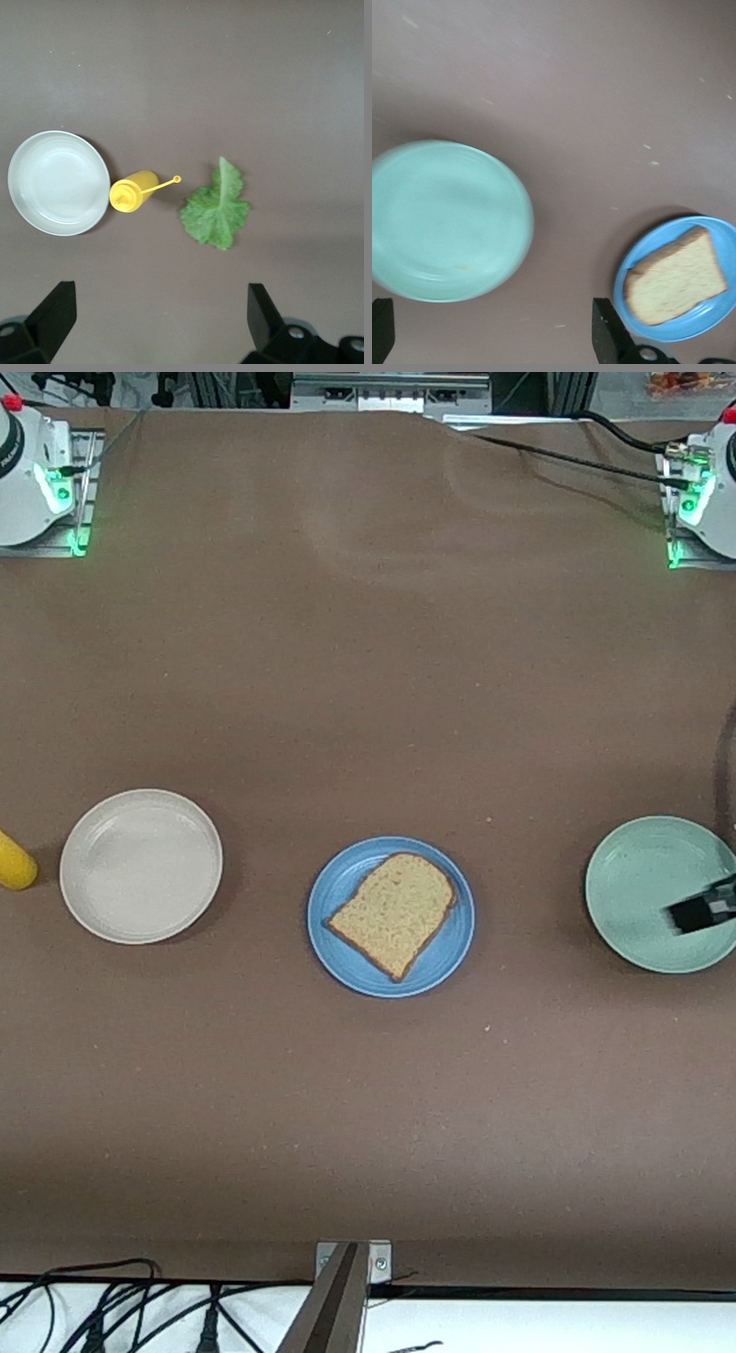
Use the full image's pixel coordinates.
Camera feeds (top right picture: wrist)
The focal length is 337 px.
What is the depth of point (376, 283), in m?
0.42
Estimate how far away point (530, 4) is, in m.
0.35
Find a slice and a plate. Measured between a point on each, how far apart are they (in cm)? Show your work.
Slice: at (674, 275), depth ≈ 45.4 cm
Plate: at (735, 252), depth ≈ 47.0 cm
Difference in the image plane ≈ 9.9 cm
Depth difference = 47.0 - 45.4 = 1.6 cm
Distance = sqrt(difference in the image plane^2 + depth difference^2) = sqrt(9.9^2 + 1.6^2) = 10.0 cm
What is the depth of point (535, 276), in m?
0.45
